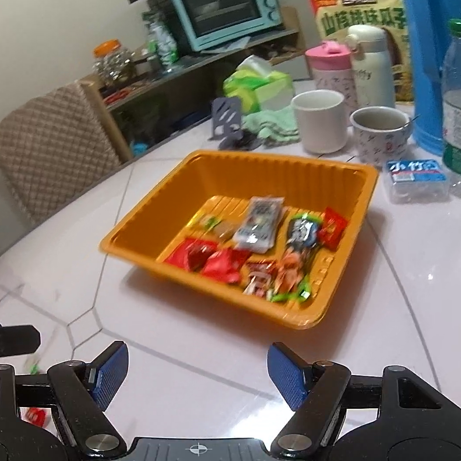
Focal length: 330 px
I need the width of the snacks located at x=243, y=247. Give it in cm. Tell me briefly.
I'd estimate 4.1 cm.

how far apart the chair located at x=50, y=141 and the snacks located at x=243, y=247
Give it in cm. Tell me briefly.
That's roughly 103.0 cm.

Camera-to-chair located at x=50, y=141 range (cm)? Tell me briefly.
107.6 cm or so.

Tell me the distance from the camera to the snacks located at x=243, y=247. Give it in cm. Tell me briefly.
37.7 cm from the camera.

